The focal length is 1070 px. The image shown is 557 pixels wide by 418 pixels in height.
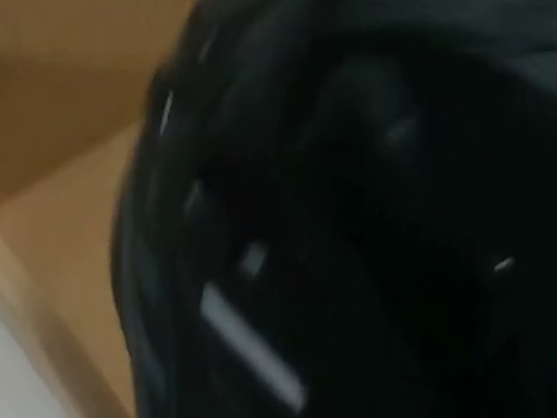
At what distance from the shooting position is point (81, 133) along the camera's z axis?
1.532 ft

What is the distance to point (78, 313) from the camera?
0.43 meters

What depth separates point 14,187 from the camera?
1.516 feet

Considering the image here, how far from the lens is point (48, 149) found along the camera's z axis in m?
0.46

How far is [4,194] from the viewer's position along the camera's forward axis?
461 millimetres

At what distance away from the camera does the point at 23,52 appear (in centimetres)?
41.8

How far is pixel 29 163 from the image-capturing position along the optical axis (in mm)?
458

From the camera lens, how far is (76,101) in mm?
453

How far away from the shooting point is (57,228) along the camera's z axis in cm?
45.3
